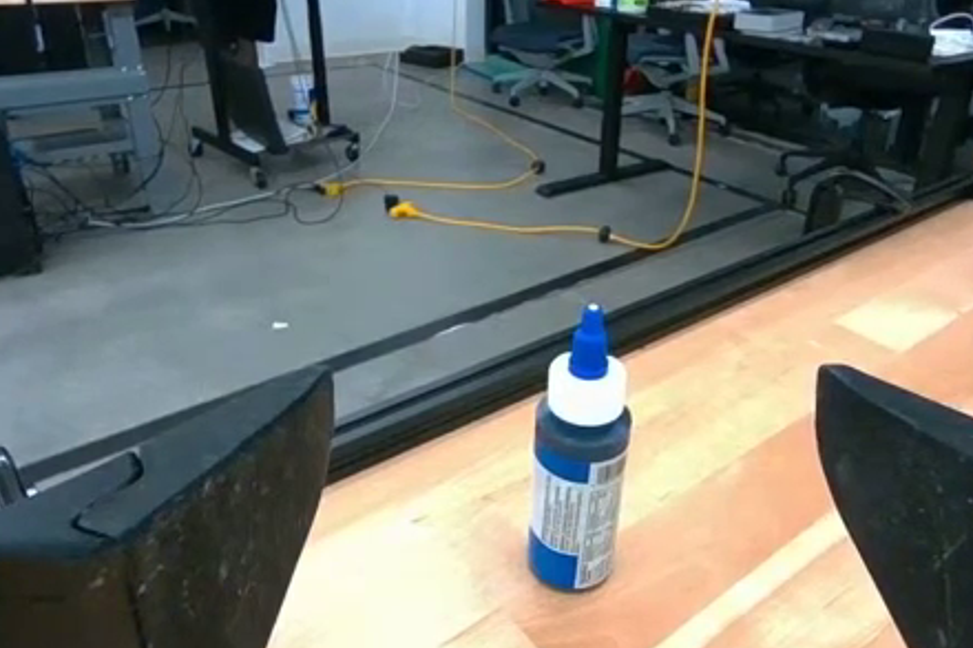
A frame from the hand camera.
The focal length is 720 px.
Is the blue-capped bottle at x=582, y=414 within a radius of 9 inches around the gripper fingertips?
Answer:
yep
